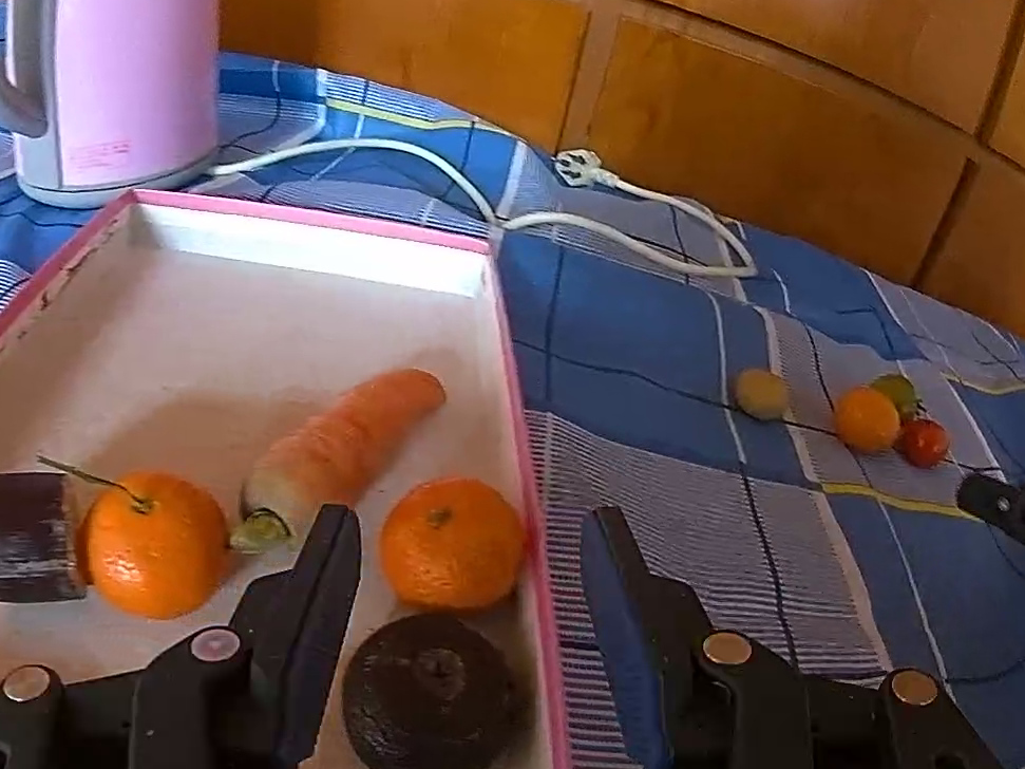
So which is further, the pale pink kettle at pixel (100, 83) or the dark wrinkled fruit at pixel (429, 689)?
the pale pink kettle
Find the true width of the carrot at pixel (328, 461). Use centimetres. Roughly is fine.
3 cm
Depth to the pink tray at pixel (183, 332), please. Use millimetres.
251 mm
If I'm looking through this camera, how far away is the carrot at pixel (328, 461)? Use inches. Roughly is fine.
7 in
